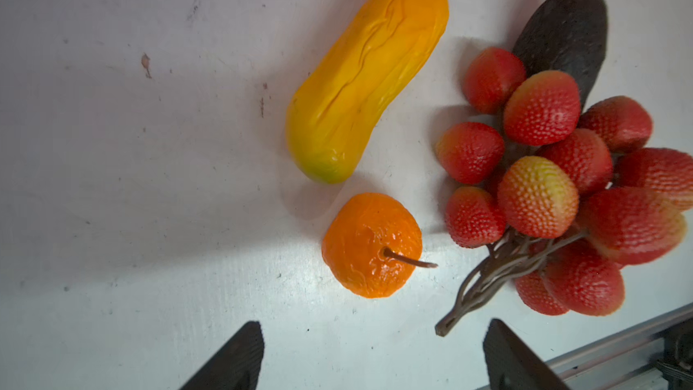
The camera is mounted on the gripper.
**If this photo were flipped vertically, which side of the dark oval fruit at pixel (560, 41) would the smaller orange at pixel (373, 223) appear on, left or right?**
left

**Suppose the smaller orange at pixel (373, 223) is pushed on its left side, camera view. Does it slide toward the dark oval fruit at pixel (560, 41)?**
yes

